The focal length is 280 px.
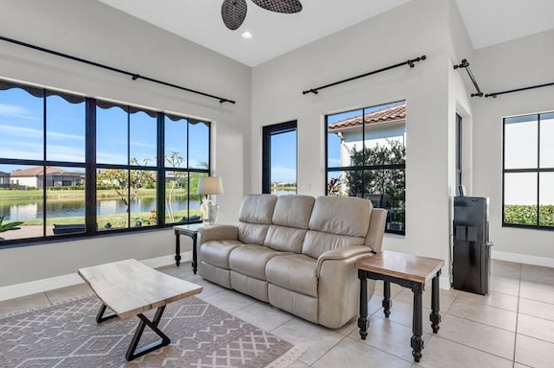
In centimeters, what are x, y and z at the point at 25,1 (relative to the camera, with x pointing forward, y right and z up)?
(305, -271, 197)

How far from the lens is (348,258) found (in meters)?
2.34

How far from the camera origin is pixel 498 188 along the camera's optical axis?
4.66 metres

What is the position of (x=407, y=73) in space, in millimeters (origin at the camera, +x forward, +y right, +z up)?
(3625, 1642, 1394)

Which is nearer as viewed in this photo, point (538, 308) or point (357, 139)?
point (538, 308)

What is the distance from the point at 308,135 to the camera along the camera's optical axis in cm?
470

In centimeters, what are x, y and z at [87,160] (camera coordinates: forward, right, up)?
(358, -241, 30)

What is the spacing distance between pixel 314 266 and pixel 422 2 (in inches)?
135

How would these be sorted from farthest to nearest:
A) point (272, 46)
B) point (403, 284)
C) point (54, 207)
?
point (272, 46) > point (54, 207) > point (403, 284)

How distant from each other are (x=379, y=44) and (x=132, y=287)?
4.05 m

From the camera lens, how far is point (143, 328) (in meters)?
1.99

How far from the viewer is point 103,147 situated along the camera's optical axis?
3742 millimetres

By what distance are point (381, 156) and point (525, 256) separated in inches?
111

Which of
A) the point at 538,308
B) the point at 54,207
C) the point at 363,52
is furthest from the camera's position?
the point at 363,52

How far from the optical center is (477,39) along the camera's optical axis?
15.0 feet

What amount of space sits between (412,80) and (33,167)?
463cm

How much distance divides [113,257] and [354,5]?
4531mm

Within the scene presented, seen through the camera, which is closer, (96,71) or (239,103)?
(96,71)

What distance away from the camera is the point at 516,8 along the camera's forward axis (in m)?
3.79

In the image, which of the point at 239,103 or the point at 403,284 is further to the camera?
the point at 239,103

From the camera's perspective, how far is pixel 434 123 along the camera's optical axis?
3400mm

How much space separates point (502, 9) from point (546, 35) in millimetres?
1113

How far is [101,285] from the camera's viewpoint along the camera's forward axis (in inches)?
83.3
